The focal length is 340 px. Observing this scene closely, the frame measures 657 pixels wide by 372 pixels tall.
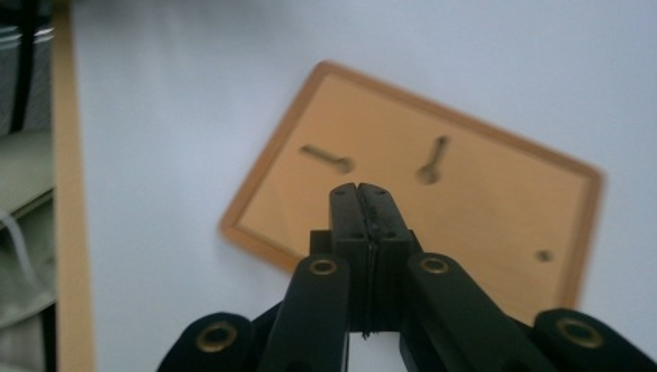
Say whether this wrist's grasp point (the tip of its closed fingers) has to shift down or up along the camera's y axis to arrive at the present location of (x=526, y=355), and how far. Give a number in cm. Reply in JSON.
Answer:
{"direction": "down", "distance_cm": 1.8}

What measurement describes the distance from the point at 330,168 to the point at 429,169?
61mm

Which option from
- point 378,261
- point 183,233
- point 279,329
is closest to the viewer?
point 279,329

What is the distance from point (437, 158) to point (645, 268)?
129 millimetres

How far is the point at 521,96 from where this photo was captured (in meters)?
0.226

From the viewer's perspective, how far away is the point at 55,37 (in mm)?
244

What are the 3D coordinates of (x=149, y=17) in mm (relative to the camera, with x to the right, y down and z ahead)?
(-130, -122, 244)

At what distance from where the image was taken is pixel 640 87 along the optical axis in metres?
0.230

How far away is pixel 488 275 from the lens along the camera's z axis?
0.615ft

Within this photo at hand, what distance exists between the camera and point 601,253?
0.631 feet

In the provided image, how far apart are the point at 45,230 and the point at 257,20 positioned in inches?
8.37

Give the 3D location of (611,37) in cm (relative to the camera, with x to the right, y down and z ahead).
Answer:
(20.7, -10.8, 24.4)

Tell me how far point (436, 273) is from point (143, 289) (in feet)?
0.573

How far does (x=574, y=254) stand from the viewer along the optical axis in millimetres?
192

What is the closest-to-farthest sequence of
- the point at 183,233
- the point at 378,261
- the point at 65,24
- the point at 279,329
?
the point at 279,329 → the point at 378,261 → the point at 183,233 → the point at 65,24

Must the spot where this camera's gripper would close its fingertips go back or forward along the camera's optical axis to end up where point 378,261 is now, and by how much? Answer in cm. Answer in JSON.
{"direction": "back", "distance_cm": 3.5}

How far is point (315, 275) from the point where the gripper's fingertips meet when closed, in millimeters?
46

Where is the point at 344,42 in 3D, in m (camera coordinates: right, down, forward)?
(0.012, -0.102, 0.239)

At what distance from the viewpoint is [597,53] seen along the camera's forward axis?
0.786ft

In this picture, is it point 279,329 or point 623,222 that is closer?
point 279,329

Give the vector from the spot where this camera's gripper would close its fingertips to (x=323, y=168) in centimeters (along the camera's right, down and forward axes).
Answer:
(-1.2, -1.7, 9.5)

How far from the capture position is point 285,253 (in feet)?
0.625

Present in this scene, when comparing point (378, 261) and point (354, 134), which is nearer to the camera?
point (378, 261)

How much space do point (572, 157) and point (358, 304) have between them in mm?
204

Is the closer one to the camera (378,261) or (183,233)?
(378,261)

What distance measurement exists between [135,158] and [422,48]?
206 mm

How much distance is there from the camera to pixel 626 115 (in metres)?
0.223
